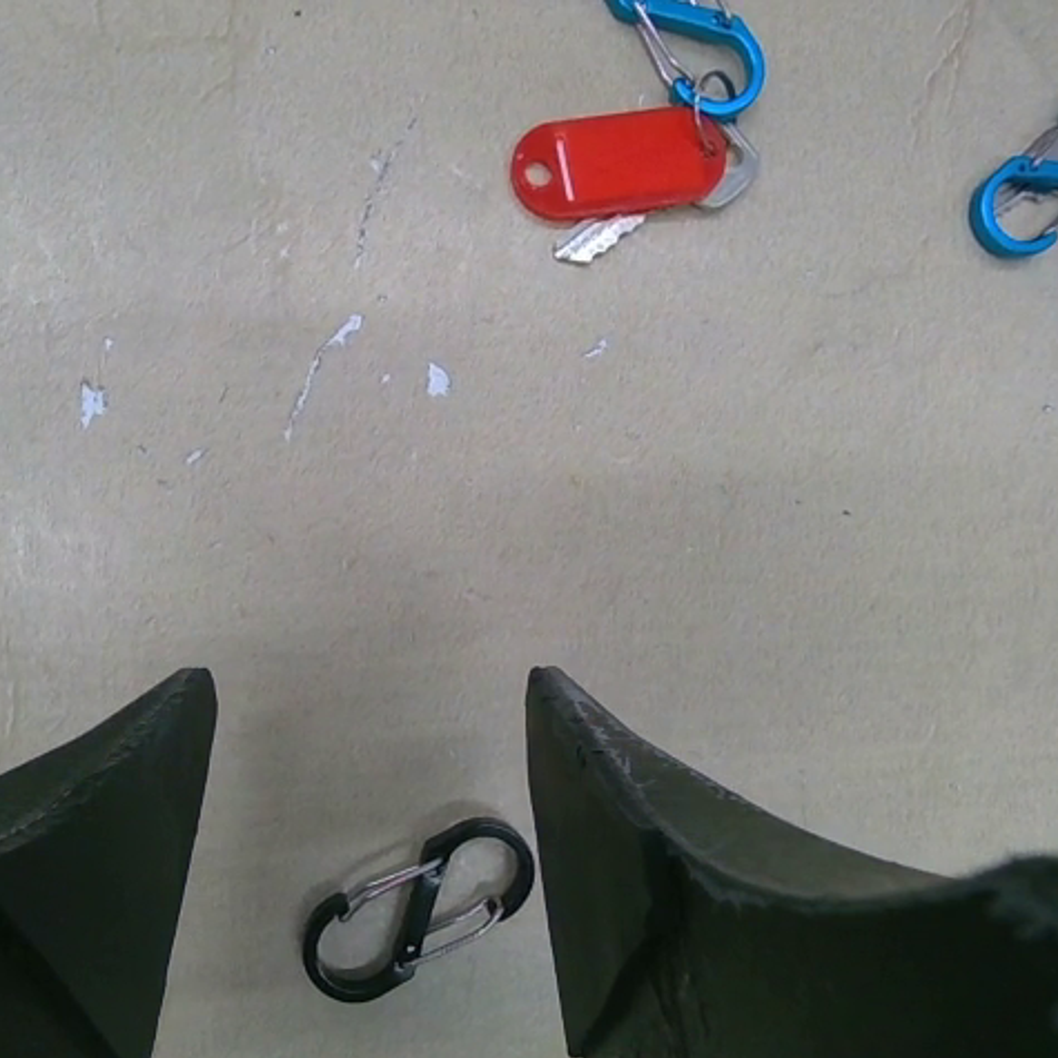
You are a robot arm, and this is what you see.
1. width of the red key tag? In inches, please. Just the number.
0.9
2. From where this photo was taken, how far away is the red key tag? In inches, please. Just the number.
7.5
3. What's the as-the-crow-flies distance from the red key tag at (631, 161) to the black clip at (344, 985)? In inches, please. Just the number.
7.3
